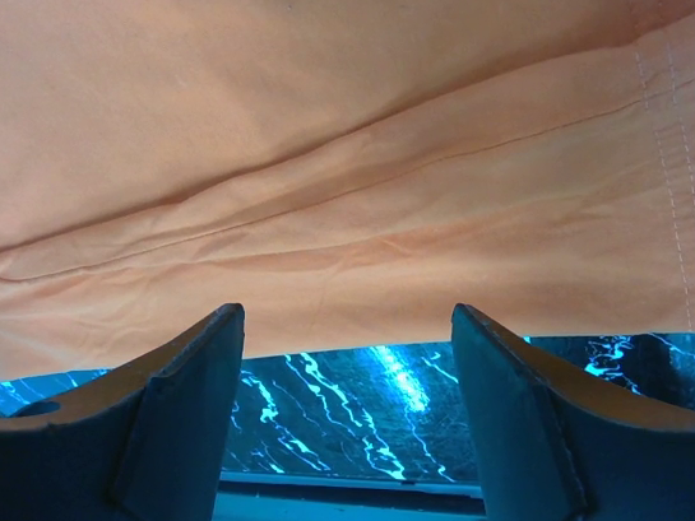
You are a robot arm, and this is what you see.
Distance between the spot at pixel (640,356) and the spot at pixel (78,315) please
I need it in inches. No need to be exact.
12 inches.

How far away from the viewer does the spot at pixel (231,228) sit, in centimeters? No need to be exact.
22 centimeters.

